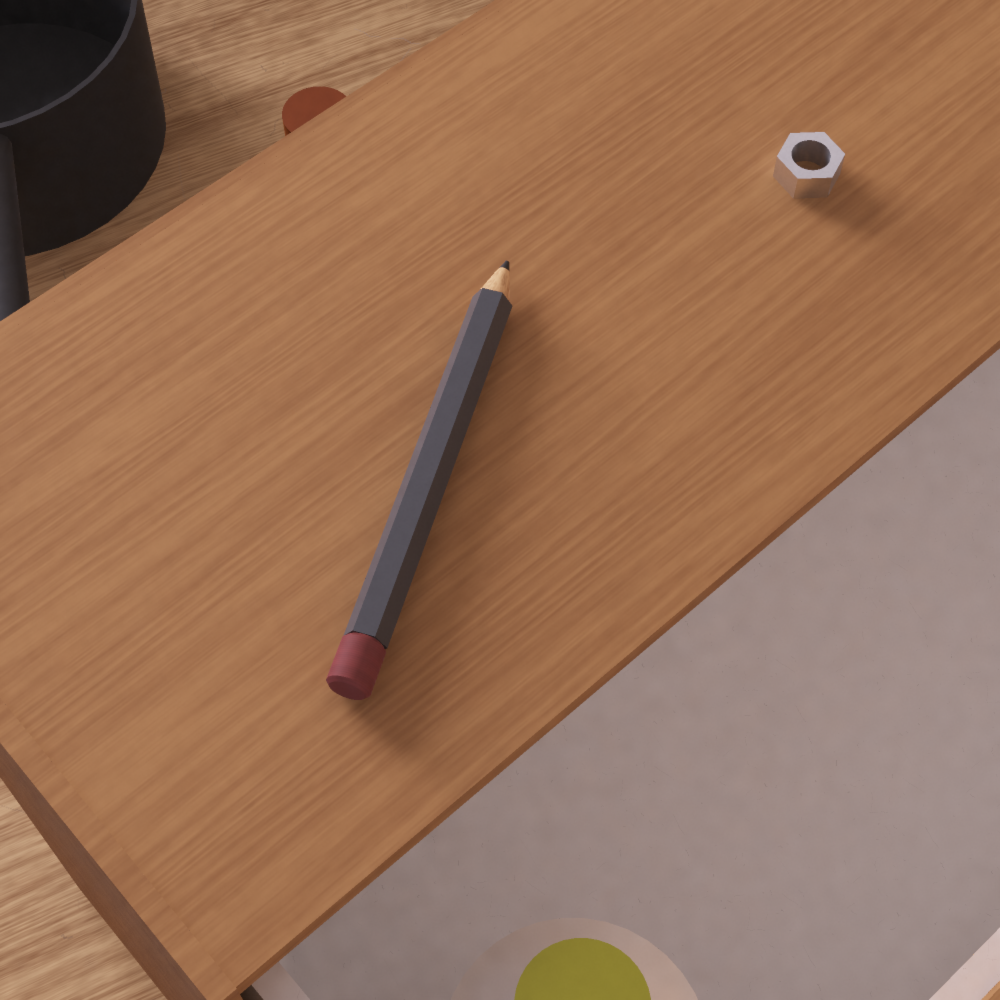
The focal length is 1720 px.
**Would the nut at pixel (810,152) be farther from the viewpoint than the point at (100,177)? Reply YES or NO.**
NO

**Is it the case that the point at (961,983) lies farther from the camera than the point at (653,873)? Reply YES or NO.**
NO

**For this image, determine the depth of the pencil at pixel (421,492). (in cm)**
41.0 centimeters

